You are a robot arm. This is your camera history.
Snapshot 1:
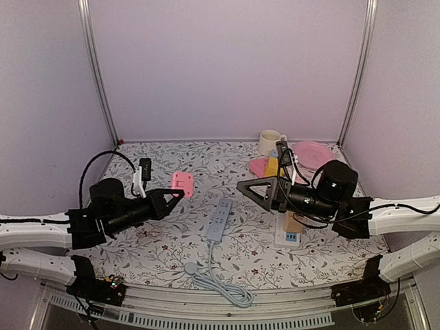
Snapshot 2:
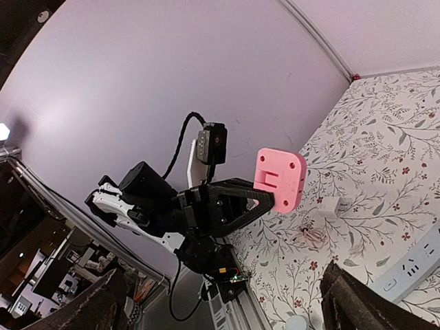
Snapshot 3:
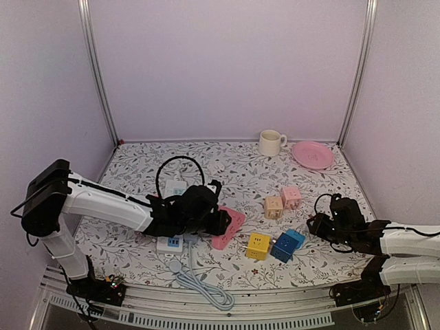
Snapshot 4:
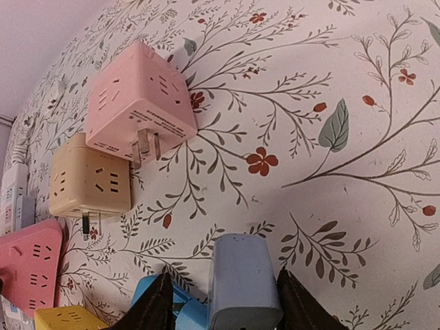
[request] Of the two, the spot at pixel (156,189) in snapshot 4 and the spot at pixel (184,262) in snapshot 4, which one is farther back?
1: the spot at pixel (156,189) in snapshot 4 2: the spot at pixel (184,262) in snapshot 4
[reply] 1
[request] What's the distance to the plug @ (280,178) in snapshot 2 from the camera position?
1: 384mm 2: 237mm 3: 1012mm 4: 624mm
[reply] 2
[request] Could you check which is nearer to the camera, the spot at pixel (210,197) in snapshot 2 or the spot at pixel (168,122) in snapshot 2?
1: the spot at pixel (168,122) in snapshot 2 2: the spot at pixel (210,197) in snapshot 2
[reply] 2
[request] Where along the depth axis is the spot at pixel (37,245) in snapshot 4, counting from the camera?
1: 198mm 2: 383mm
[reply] 1
